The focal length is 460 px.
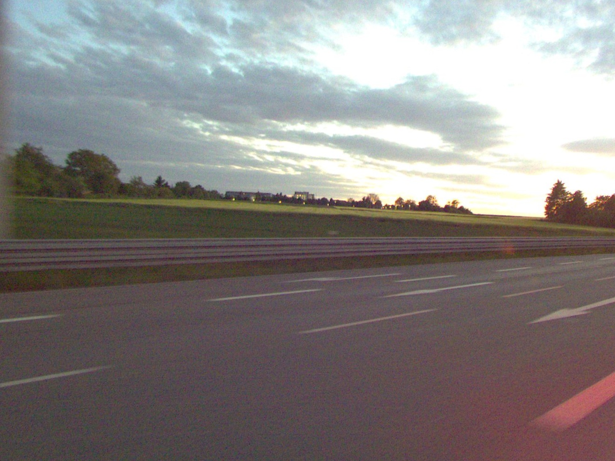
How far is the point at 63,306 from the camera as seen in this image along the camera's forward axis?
884 centimetres

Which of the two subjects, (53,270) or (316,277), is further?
(316,277)

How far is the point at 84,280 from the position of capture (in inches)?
497

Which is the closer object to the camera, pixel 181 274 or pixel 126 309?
pixel 126 309

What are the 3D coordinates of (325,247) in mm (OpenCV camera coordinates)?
(690, 641, 17714)

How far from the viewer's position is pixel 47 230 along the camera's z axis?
21.3 m

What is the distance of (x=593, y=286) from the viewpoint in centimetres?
1233

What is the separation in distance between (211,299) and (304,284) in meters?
3.48

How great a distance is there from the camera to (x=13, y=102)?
11810mm

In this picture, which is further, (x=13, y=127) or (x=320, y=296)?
(x=13, y=127)

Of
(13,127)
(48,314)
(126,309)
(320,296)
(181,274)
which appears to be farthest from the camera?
(181,274)

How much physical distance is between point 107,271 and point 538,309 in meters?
12.2

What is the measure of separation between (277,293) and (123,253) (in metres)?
4.99

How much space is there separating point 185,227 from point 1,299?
18.6 meters

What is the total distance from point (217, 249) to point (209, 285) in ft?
8.93

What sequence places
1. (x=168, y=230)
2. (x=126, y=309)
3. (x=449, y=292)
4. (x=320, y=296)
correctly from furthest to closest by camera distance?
(x=168, y=230) > (x=449, y=292) > (x=320, y=296) > (x=126, y=309)

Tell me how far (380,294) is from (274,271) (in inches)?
249

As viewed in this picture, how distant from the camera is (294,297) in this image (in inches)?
397

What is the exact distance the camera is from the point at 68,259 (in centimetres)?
1206

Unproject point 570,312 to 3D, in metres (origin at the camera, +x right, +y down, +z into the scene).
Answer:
(4.88, 1.46, 8.35)

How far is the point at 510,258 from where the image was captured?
24.6 m

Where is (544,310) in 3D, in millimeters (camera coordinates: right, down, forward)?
(4493, 1450, 8543)

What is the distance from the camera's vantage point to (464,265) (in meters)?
19.6
